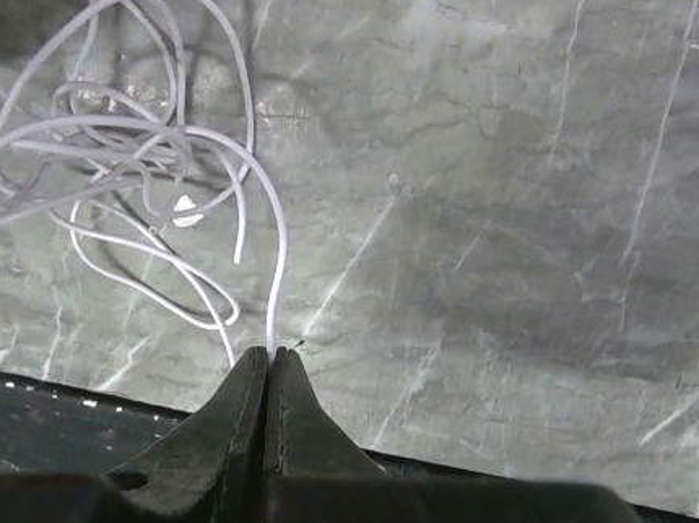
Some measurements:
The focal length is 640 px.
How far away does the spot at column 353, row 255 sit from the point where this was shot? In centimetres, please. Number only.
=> 17.7
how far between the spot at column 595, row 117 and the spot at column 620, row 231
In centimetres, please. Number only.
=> 3.0
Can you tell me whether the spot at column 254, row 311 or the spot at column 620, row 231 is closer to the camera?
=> spot at column 620, row 231
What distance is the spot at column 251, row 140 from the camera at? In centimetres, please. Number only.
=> 16.6
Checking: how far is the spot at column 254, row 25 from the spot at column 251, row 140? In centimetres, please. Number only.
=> 2.8
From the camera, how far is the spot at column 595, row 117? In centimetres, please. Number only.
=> 15.3
